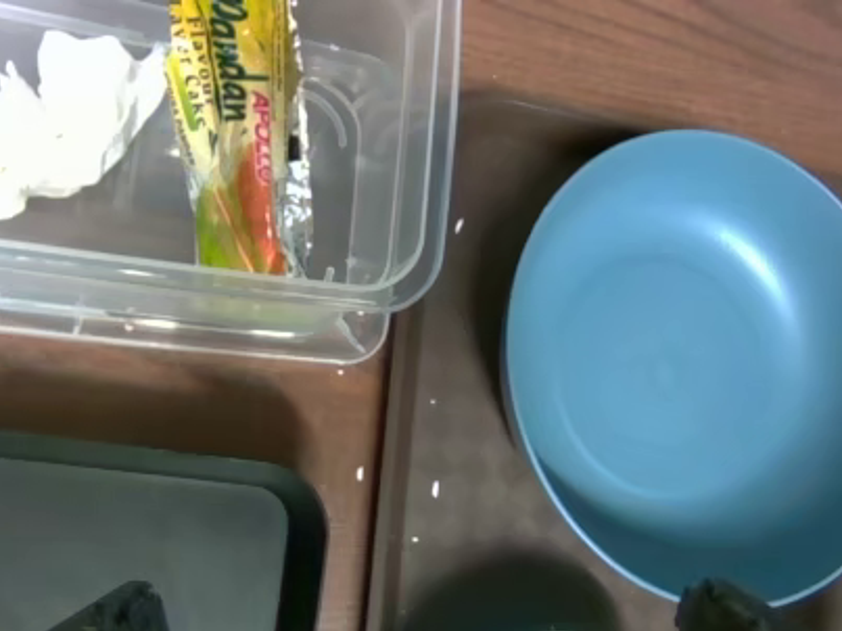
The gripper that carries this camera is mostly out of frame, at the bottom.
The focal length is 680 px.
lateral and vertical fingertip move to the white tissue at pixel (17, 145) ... 0.138 m to the left, 0.042 m up
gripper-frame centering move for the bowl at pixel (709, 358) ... 0.143 m to the right, 0.066 m down
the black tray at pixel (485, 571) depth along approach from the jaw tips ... 0.154 m
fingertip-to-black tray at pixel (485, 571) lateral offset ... 0.029 m to the right
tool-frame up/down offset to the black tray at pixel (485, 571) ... 0.130 m down
